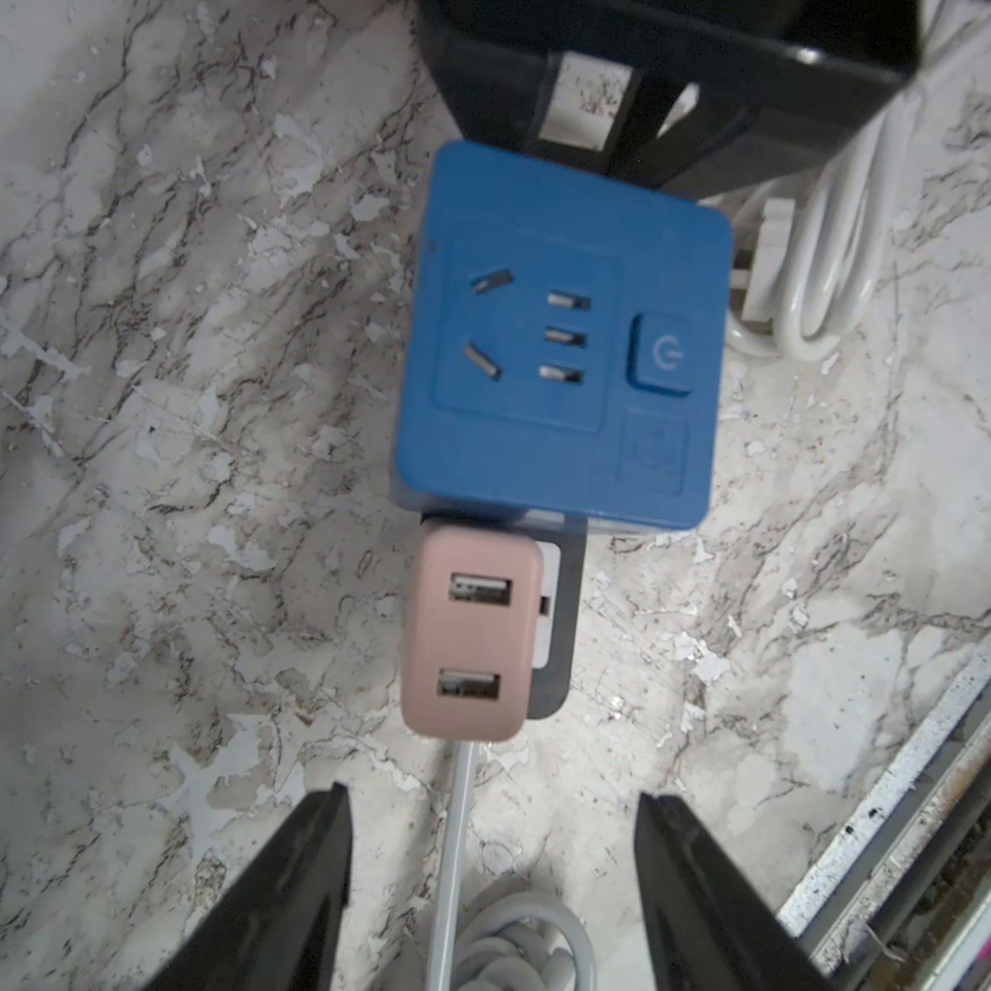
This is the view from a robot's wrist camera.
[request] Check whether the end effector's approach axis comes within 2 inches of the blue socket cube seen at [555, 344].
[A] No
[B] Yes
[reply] A
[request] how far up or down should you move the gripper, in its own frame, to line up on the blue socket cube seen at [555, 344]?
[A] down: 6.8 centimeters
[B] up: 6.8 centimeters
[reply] B
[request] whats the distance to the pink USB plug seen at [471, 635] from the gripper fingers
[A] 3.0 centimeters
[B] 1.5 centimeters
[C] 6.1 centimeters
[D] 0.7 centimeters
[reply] A
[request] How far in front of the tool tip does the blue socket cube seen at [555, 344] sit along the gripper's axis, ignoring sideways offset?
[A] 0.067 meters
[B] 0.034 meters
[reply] B
